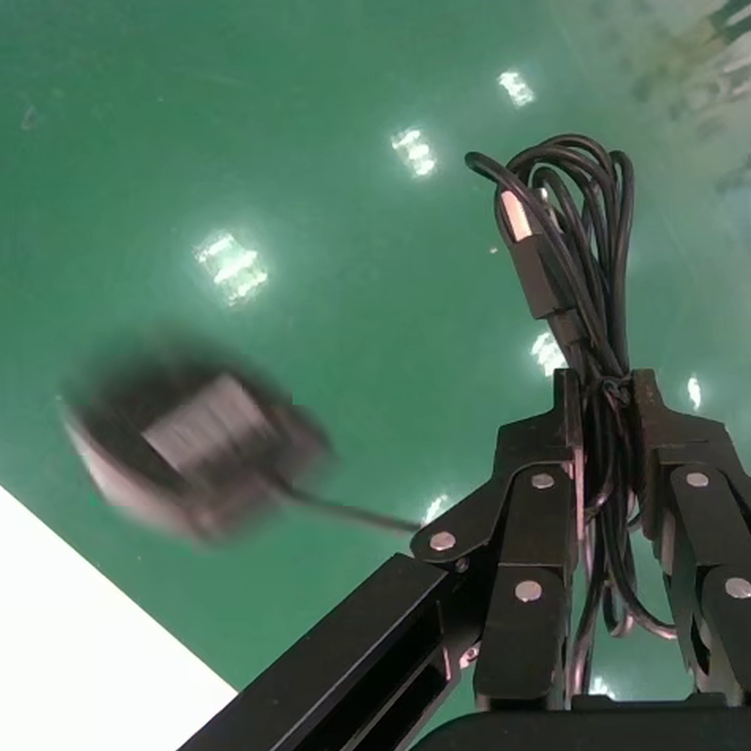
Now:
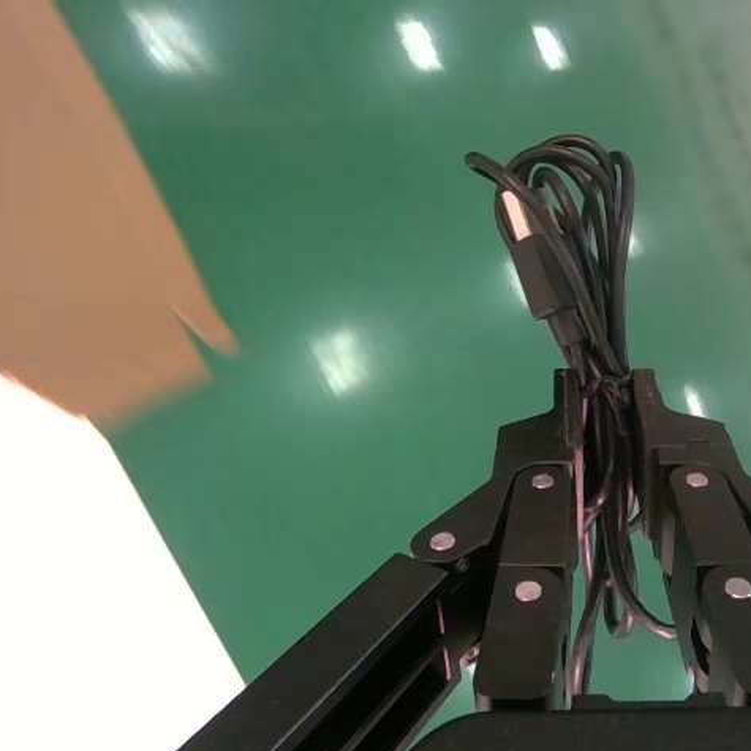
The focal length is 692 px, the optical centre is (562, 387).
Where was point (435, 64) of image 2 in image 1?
out of view
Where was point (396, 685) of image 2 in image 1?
on the gripper
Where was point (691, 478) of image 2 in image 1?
on the gripper
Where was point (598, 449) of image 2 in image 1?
moved
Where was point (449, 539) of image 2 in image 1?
on the gripper
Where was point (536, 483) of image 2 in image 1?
on the gripper
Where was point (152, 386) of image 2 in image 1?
out of view
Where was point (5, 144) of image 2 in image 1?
out of view
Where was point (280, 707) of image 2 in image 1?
on the gripper
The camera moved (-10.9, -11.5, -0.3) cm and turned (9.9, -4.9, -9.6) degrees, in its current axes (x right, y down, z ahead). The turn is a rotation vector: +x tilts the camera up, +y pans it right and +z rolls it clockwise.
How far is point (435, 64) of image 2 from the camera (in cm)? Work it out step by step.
Match in image 1: out of view, so can't triangulate
Estimated depth ≈ 71.1 cm
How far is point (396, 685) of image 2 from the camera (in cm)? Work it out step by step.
Match in image 1: it moves with the camera, so can't triangulate
Estimated depth ≈ 8.8 cm
